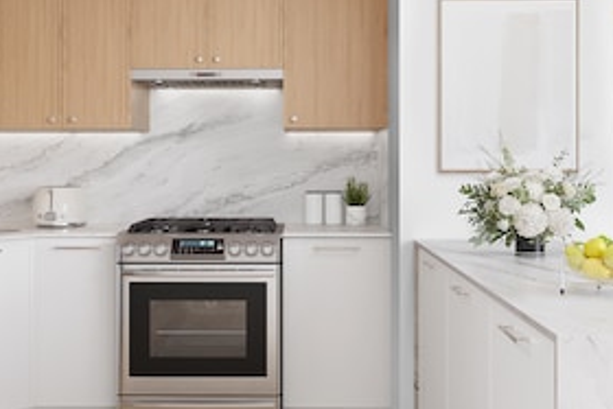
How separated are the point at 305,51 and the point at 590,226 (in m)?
1.70

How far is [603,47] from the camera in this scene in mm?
4449

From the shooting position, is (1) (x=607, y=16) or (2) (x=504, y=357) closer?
(2) (x=504, y=357)

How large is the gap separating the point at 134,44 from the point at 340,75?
3.66 feet

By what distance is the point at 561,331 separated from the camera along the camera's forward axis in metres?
2.03

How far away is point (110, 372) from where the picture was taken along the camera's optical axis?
473 centimetres

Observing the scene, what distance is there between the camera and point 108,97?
498 centimetres

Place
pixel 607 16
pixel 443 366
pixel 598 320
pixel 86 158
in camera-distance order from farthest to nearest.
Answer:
pixel 86 158 > pixel 607 16 > pixel 443 366 > pixel 598 320

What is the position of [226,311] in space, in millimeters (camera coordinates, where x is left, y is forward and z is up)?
(397, 4629, -529)

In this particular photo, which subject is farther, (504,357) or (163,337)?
(163,337)

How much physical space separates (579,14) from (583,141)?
1.96 feet

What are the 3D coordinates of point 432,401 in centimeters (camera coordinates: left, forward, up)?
(-51, 383, -80)

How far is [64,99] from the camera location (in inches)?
196

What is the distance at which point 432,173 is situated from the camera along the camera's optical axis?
14.8ft

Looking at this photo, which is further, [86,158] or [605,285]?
[86,158]

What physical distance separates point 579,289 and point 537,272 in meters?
0.42

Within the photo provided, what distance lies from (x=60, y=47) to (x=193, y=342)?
68.7 inches

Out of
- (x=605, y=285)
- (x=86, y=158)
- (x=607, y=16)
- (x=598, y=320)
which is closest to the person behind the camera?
(x=598, y=320)

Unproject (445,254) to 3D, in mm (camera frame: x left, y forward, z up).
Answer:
(-544, 3704, -196)

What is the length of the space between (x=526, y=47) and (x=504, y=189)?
3.57 ft

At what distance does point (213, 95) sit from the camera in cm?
536

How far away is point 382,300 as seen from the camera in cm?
473

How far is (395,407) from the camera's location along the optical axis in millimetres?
4620
